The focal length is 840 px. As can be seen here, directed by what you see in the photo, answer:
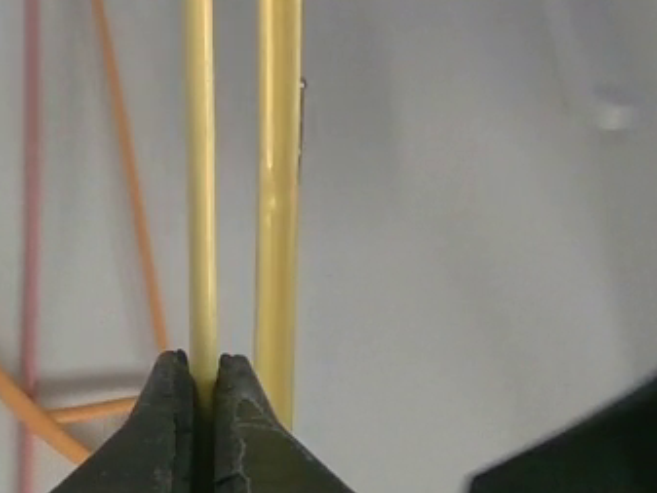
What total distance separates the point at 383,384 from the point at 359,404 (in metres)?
0.017

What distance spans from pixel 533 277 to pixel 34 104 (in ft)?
0.941

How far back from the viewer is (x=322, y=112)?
0.438m

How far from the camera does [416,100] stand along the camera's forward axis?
1.544ft

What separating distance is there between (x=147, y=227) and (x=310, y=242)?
8.6 cm

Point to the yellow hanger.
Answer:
[279,90]

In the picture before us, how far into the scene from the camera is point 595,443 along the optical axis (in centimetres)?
23.7

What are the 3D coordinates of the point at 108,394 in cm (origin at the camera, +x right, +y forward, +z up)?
(-9.6, 35.3, -6.4)

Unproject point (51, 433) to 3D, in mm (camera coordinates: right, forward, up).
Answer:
(-112, 326, -76)

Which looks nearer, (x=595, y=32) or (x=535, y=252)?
(x=535, y=252)

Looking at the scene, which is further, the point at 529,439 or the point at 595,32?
the point at 595,32

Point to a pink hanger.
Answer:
[32,34]

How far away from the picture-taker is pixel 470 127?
0.487 m

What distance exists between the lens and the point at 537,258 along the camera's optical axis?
19.39 inches

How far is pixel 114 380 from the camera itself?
1.166 ft

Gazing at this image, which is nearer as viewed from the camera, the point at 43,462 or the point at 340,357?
the point at 43,462

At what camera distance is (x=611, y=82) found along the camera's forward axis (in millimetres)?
526

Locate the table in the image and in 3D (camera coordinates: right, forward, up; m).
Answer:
(556, 287), at (0.127, 0.496, -0.024)

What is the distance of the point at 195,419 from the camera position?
11.1 cm

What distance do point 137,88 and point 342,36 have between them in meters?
0.123
